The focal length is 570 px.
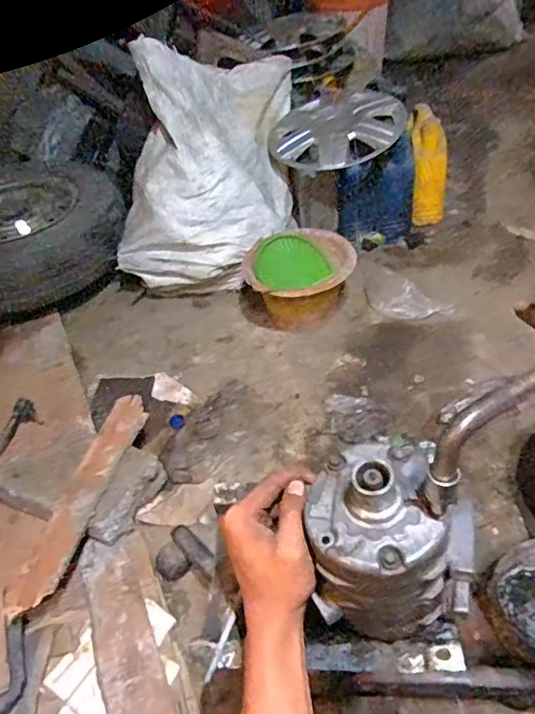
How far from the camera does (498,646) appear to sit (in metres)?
0.825

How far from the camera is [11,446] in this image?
1.107 metres

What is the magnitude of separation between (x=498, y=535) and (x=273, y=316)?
2.146 feet

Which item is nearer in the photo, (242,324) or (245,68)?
(242,324)

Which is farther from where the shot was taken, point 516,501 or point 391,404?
point 391,404

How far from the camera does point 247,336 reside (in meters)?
1.273

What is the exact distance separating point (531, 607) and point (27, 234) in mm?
1334

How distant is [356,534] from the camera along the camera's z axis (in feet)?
1.325

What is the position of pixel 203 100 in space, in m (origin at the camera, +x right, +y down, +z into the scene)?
(-0.155, -0.615, 1.369)

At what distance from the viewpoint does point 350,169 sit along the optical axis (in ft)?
4.646

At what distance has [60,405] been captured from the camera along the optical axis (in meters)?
1.192

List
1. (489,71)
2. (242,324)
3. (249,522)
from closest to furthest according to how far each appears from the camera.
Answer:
(249,522) < (242,324) < (489,71)

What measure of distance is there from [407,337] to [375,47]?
1.512 m

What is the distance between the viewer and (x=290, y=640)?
16.71 inches

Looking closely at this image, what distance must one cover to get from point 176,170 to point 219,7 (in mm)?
493

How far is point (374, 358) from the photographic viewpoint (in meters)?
1.241

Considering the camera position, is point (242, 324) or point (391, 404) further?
point (242, 324)

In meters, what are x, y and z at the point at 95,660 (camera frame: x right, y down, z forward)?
(-0.254, 0.449, 0.842)

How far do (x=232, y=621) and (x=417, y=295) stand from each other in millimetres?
1020

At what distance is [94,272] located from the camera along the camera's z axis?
1.488 m

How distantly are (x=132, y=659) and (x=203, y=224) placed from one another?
2.972 ft

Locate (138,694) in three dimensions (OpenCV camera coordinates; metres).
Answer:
(-0.178, 0.469, 0.791)

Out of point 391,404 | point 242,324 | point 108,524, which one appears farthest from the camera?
point 242,324
